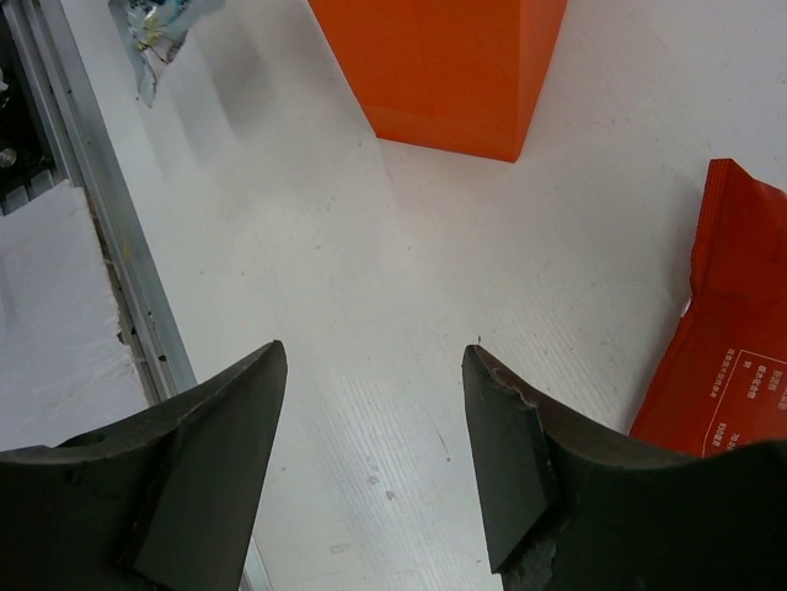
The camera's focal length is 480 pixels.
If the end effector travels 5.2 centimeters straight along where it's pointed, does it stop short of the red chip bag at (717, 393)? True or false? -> false
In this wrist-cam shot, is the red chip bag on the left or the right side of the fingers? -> right
